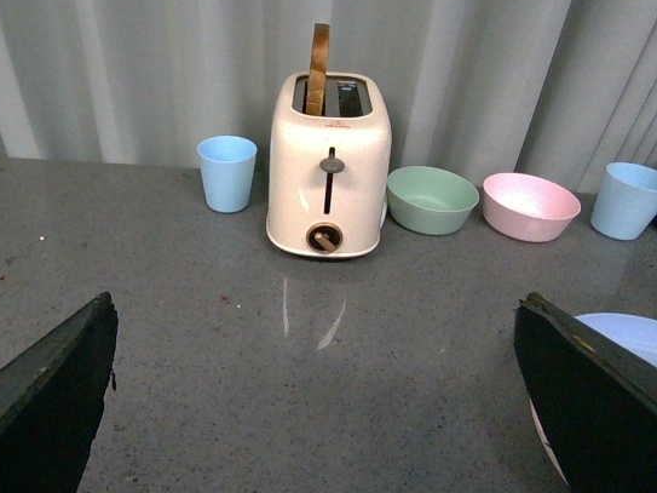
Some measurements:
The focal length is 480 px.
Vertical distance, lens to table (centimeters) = 34.6
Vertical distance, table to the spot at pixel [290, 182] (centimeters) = 10.6
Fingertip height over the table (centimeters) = 27.5
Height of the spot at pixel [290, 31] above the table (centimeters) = 21.6
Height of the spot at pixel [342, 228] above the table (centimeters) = 5.8
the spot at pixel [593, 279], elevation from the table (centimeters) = 0.0
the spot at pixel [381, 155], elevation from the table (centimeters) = 14.0
